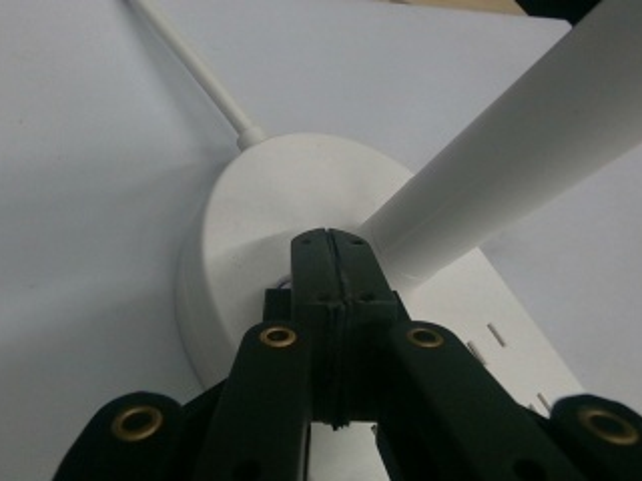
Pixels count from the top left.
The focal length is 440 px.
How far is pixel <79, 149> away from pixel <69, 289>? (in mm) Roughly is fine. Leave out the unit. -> 48
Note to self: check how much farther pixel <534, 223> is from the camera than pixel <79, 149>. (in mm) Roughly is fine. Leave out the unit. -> 114
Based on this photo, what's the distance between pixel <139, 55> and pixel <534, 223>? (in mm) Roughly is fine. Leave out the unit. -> 213
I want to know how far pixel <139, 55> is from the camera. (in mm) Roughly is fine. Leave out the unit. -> 164
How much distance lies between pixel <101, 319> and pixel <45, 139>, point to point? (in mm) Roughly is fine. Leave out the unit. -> 62
